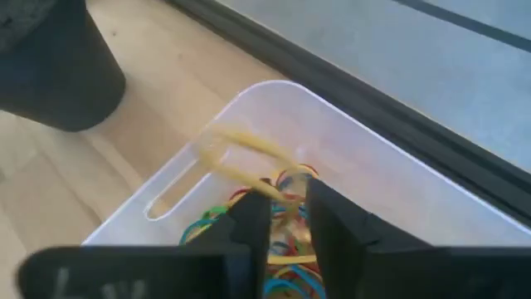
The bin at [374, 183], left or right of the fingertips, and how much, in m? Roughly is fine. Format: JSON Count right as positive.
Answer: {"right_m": 0.07}
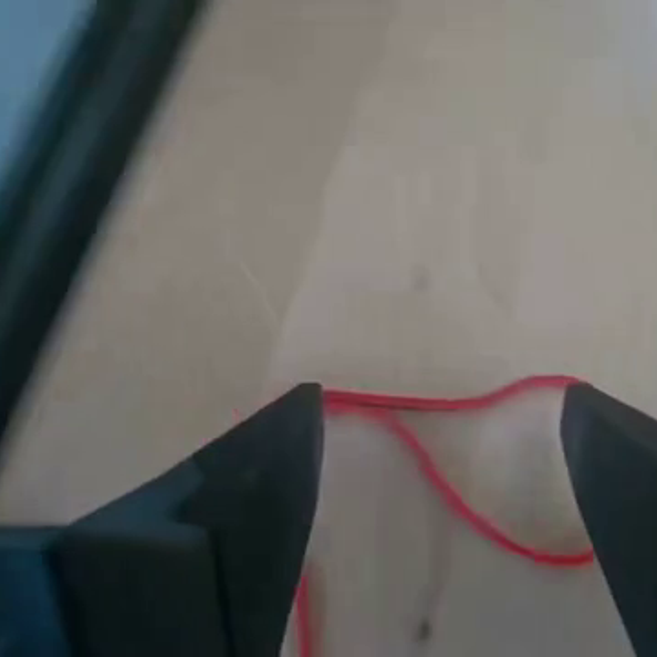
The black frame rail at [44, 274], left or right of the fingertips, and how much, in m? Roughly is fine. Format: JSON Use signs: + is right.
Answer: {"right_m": -0.09}
